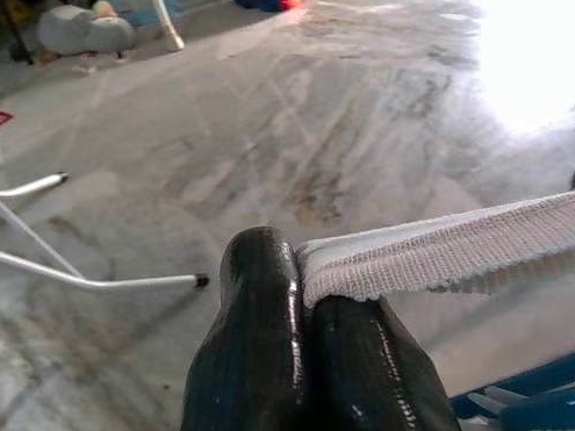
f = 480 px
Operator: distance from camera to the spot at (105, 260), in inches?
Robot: That's 39 inches.
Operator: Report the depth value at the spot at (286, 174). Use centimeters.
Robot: I'd estimate 116 centimeters.
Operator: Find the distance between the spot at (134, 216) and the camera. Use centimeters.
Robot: Around 109 centimeters.
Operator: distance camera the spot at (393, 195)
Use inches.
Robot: The camera is 43 inches from the spot at (393, 195).
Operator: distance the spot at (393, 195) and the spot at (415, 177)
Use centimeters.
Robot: Around 9 centimeters.
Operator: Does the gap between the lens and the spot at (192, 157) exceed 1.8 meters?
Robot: No.
